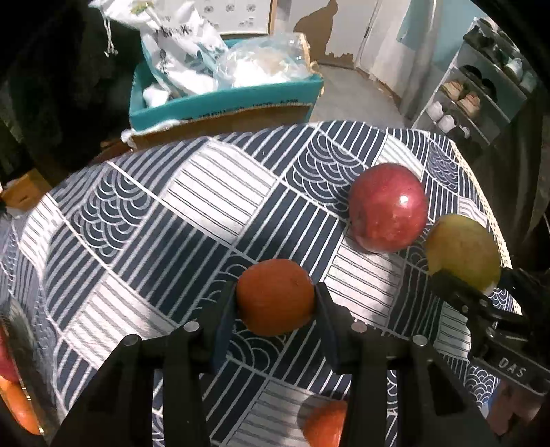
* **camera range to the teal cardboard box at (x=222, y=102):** 295 millimetres
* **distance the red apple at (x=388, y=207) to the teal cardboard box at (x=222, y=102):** 293 millimetres
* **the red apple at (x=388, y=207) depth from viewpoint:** 140 millimetres
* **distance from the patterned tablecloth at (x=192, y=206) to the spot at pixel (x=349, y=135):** 181 millimetres
